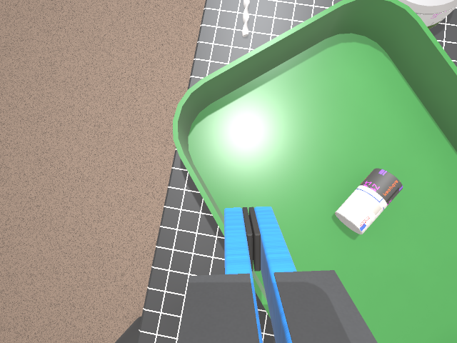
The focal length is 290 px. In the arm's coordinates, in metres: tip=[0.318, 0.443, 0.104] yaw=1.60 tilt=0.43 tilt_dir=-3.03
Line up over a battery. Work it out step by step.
Battery: at (368, 200)
Going straight down, the gripper lands at: (243, 216)
Offset right in the picture ≈ 0.097 m
Offset up in the picture ≈ 0.010 m
Picture right, in the arm's axes = (cos(yaw), sin(yaw)) = (cos(1.60), sin(1.60)) = (-0.029, 1.000)
Picture up, in the arm's axes = (-sin(yaw), cos(yaw)) = (-1.000, -0.029)
Move = offset right × picture right + offset up × picture up = 0.097 × (-0.029, 1.000) + 0.010 × (-1.000, -0.029) = (-0.013, 0.097) m
Goal = tip + move = (0.318, 0.443) + (-0.013, 0.097) = (0.305, 0.540) m
Length of the move = √((-0.013)² + 0.097²) = 0.098 m
Lined up before moving (within 0.02 m)? 0.098 ≥ 0.02, so no
